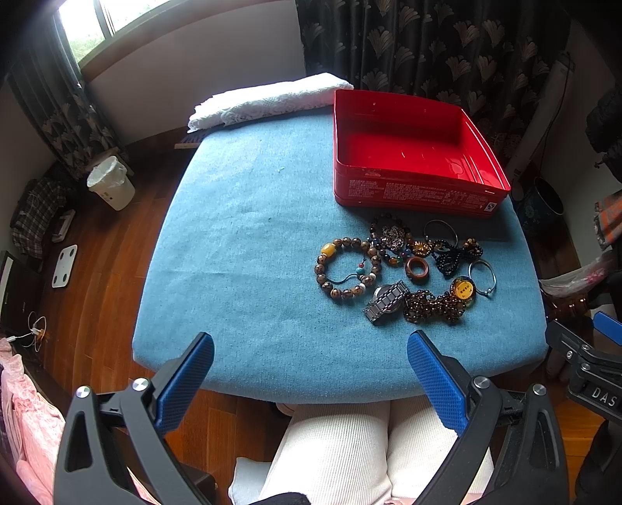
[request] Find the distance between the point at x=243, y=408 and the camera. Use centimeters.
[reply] 66.4
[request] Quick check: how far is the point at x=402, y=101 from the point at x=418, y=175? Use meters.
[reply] 0.227
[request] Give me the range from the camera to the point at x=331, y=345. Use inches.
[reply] 9.0
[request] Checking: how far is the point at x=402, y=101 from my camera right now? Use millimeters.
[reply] 341
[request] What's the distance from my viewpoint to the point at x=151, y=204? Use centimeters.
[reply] 105.8
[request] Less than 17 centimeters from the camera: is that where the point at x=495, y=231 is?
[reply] Nope
